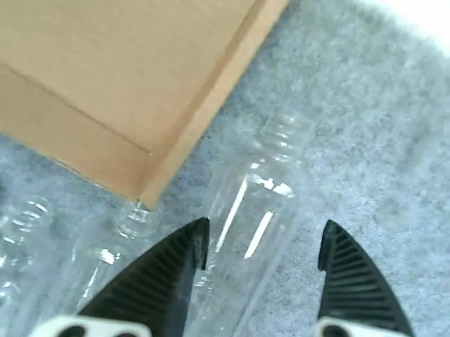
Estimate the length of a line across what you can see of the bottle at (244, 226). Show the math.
True size ≈ 4.7 cm
Edges: (205, 207), (284, 246)
Apparent size = √((284 - 205)² + (246 - 207)²) = 88 px
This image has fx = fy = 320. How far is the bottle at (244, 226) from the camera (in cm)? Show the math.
Distance = focal length · true size / apparent size = 320 · 4.7 / 88 = 17.1 cm
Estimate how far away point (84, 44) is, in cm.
13.2
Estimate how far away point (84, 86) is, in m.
0.138
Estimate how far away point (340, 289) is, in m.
0.087
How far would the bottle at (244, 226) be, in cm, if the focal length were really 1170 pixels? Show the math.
Distance = focal length · true size / apparent size = 1170 · 4.7 / 88 = 62.5 cm
